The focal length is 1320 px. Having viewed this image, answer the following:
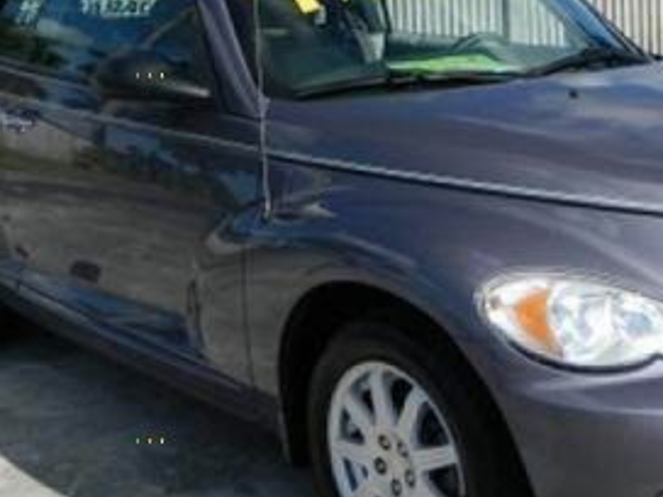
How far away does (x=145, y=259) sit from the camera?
13.3 ft

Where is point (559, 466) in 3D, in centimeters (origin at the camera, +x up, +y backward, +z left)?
(-45, -275, -48)

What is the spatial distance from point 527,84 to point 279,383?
3.55 feet

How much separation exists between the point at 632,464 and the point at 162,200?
1.74 meters

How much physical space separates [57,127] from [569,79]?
1757 mm

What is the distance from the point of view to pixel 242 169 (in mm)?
3566

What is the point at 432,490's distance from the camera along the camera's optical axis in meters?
3.10

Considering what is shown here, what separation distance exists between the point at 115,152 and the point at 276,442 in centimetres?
108

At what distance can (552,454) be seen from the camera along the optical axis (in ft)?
9.02

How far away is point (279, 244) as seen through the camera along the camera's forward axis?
3.37 m

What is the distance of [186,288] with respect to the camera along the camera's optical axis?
3820 mm

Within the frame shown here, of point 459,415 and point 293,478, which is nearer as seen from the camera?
point 459,415

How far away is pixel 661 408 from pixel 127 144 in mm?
1991

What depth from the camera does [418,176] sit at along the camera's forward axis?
3131 millimetres

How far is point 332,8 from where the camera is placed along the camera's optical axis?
390 cm

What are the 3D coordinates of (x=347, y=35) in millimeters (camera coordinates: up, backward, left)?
(628, -3852, -47)

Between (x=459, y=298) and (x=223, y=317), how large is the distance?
989 mm

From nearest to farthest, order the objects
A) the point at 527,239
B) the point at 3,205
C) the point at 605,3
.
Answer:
the point at 527,239
the point at 3,205
the point at 605,3

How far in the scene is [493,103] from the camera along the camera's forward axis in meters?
3.46

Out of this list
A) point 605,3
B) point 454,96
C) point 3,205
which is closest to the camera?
point 454,96

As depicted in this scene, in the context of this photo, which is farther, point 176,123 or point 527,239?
point 176,123

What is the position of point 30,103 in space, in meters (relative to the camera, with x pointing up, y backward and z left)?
(0.51, -4.68, 1.05)

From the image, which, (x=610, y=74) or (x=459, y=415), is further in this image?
(x=610, y=74)
